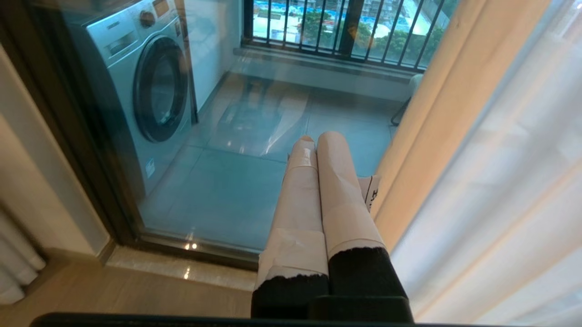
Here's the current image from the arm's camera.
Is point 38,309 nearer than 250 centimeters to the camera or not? Yes.
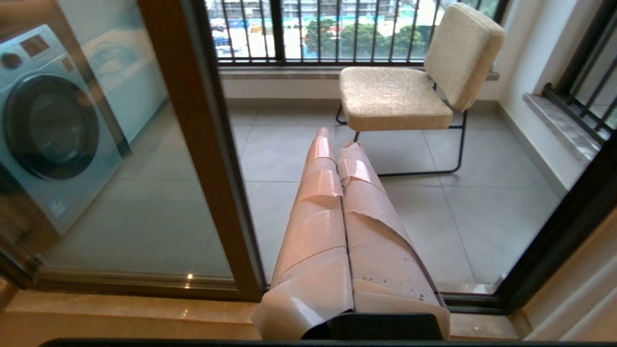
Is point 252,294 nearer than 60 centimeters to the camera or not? No.
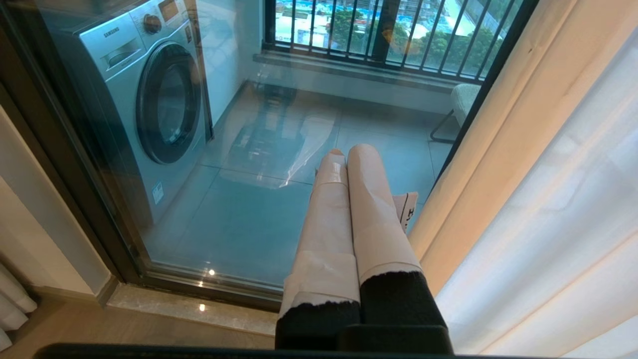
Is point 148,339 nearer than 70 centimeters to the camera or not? No.
